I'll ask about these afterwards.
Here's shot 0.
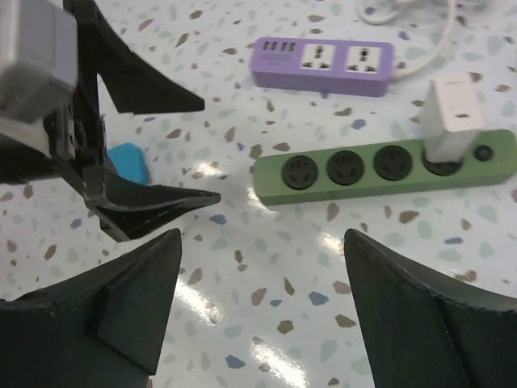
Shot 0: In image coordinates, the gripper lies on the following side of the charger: left.
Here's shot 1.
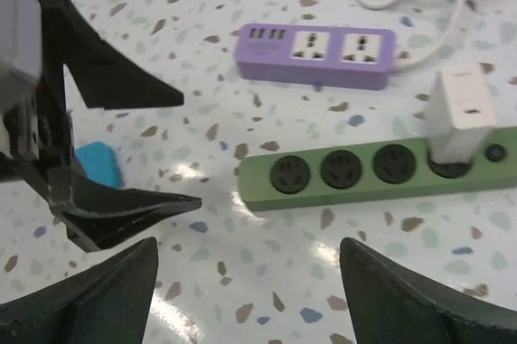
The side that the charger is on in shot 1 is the right.
